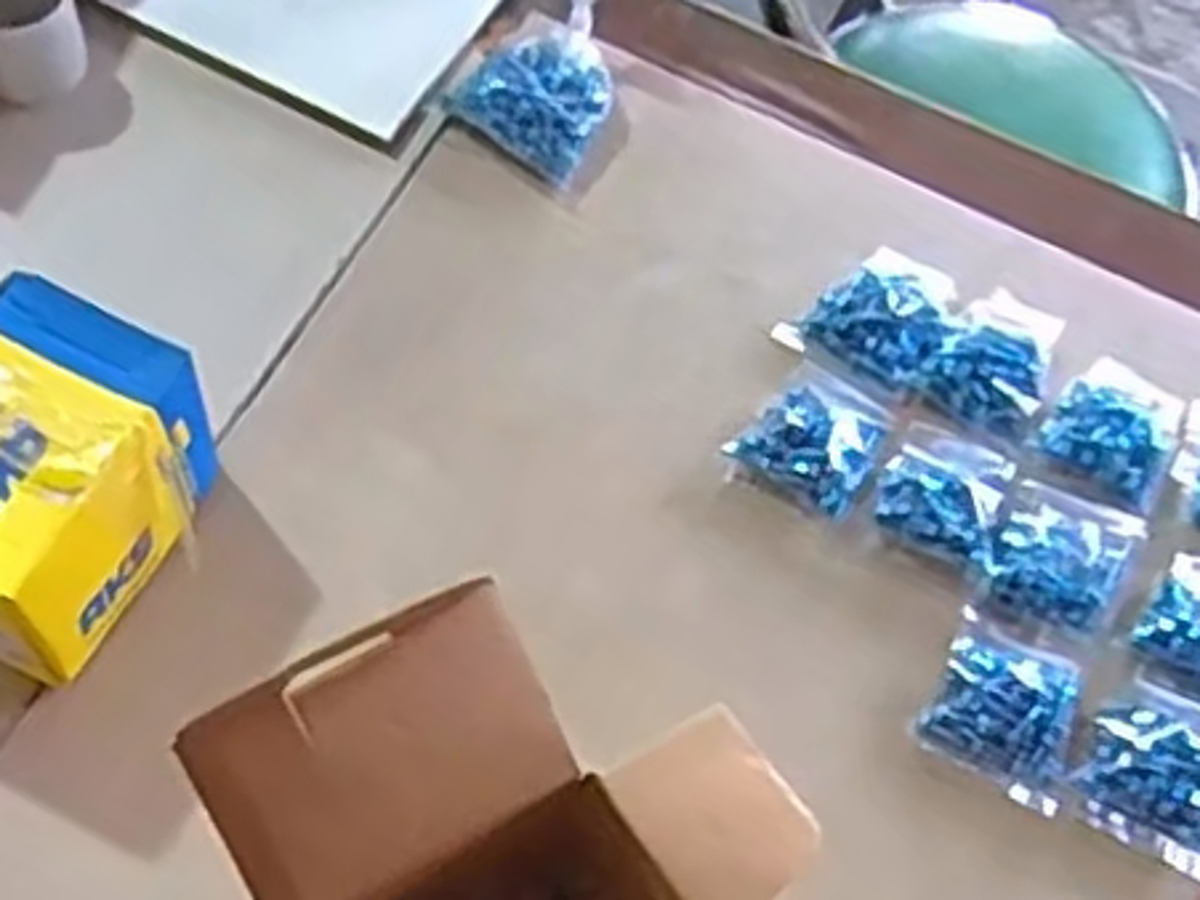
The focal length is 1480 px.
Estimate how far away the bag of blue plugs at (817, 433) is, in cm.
76.0
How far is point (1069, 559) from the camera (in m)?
0.734
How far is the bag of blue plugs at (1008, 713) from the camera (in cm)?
70.8
